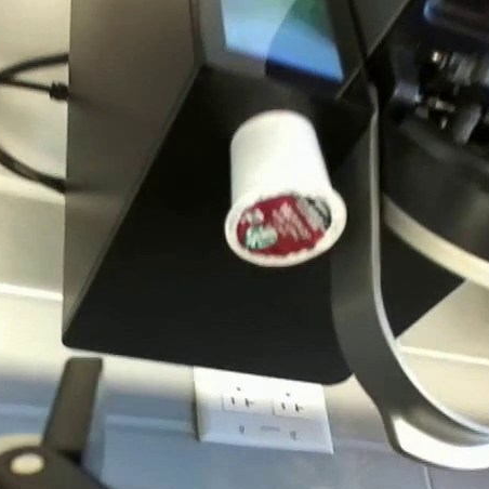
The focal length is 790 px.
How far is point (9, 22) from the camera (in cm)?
66.4
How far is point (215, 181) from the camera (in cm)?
35.6
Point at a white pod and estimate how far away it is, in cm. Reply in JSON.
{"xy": [282, 184], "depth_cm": 29.2}
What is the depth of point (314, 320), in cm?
44.7
